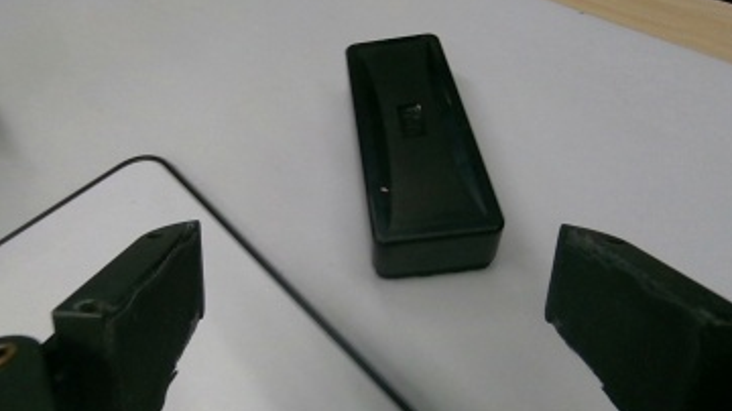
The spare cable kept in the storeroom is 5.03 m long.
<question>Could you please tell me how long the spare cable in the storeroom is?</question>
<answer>The spare cable is 5.03 m long.</answer>
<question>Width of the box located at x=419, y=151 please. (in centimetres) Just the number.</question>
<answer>4.7</answer>
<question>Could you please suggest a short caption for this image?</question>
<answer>Black rectangular object between gripper fingers</answer>
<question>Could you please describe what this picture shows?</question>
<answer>A glossy black rectangular object lies on a pale surface between two dark gripper fingers, with a thin black line with a rounded corner running across the lower left.</answer>
